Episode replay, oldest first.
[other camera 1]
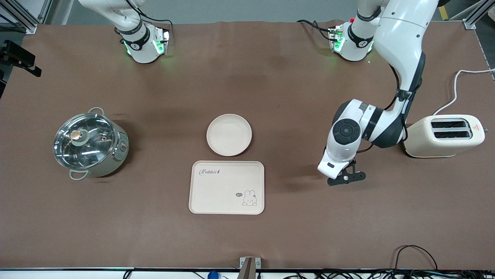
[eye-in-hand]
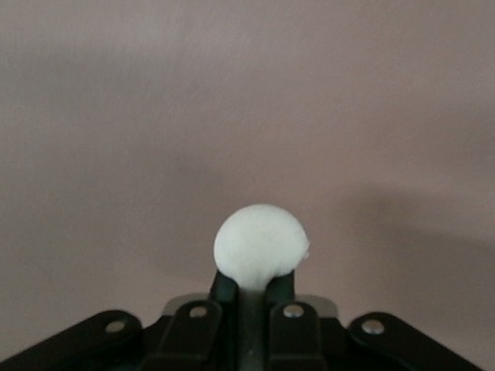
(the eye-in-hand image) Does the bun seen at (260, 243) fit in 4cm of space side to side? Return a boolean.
True

